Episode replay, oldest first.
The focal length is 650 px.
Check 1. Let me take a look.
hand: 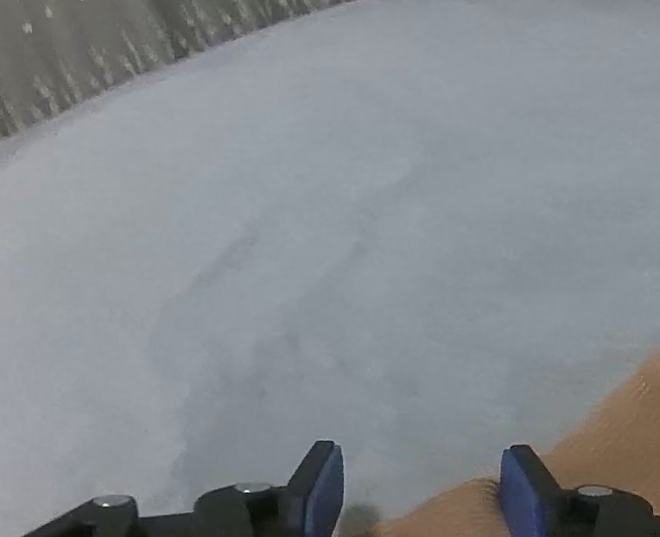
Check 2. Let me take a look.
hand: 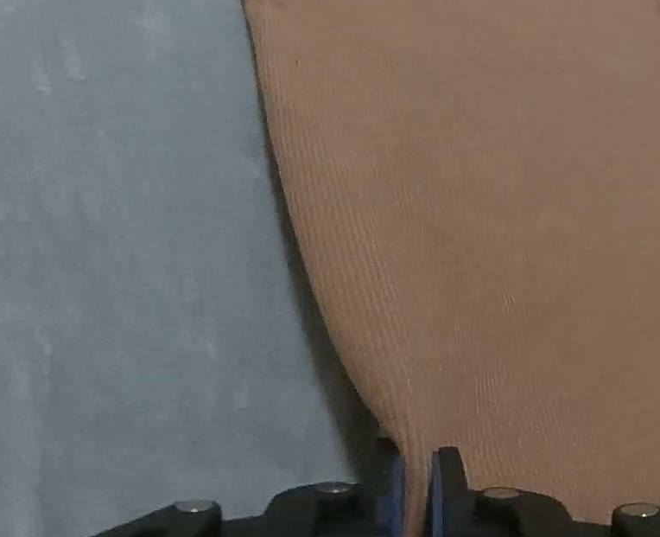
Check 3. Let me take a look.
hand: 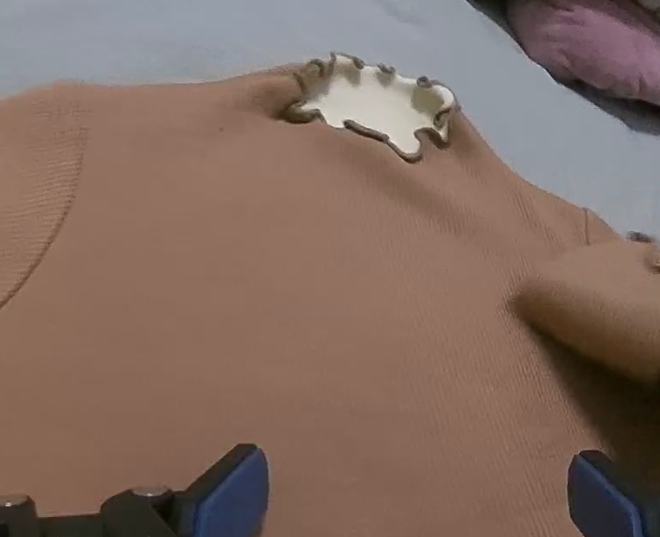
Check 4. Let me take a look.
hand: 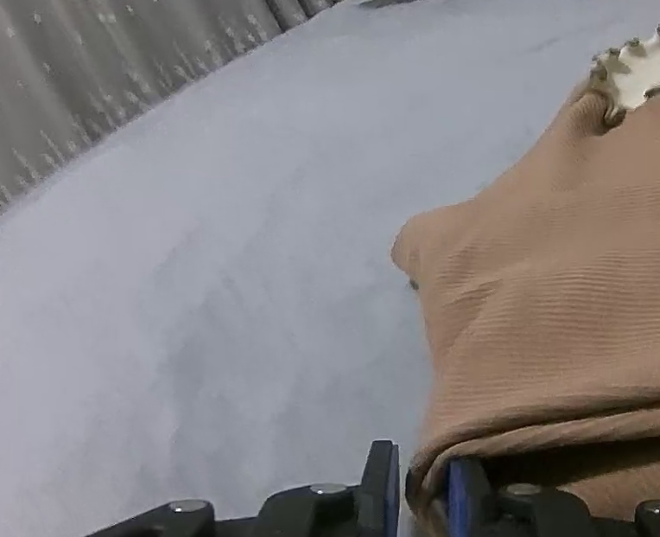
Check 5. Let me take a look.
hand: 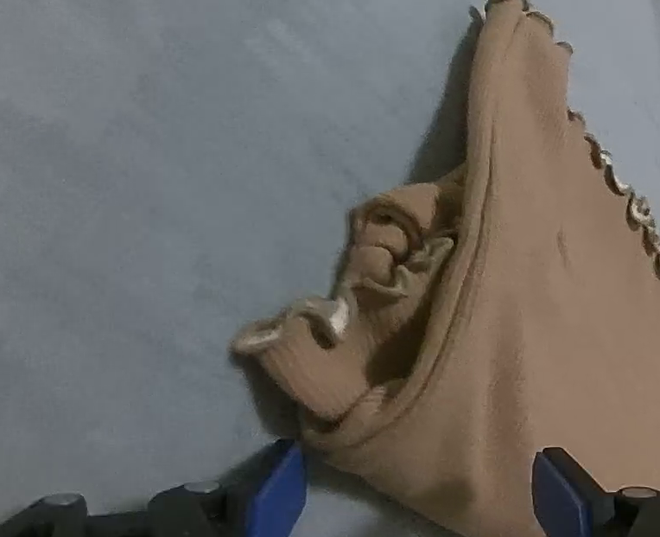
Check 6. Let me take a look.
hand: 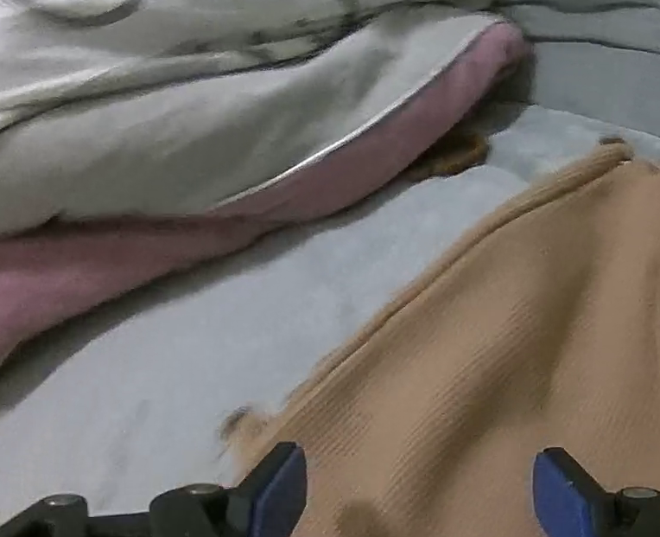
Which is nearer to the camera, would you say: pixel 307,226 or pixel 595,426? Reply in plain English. It's pixel 595,426.
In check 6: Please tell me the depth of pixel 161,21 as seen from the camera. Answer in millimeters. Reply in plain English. The camera is 347 mm from pixel 161,21.
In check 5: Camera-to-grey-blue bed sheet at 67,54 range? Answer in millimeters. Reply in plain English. About 132 mm from the camera.
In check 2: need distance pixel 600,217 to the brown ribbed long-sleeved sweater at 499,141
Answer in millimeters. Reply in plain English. Looks like 57 mm.
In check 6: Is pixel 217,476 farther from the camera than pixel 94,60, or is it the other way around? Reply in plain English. Pixel 94,60 is farther.
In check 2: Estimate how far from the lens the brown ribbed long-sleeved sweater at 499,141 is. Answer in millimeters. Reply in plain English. Roughly 278 mm from the viewpoint.
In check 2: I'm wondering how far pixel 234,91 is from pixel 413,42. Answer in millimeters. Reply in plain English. Looks like 98 mm.
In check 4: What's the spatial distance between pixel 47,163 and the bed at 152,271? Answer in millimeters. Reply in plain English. Looks like 1951 mm.
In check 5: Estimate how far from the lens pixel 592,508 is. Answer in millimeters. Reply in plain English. Roughly 95 mm from the viewpoint.
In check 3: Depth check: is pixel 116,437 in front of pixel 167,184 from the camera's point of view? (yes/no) yes
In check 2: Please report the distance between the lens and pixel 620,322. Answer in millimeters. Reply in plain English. About 233 mm.
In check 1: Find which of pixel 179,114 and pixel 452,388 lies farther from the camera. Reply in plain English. Pixel 179,114 lies farther out.
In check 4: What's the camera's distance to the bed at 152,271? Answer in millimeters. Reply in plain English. I'd estimate 431 mm.
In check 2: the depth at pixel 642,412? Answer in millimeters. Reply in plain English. Somewhere near 209 mm.
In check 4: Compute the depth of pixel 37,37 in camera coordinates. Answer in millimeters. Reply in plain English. 1979 mm from the camera.
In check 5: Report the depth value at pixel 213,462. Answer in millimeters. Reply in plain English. Approximately 142 mm.
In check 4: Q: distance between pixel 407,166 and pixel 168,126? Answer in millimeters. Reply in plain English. Estimated: 669 mm.
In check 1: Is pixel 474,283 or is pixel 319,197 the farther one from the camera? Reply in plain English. My answer is pixel 319,197.
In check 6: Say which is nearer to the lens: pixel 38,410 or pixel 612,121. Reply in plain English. Should be pixel 38,410.
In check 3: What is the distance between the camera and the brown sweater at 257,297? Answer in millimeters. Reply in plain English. The depth is 209 mm.
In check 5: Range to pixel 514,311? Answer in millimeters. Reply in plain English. Looks like 195 mm.
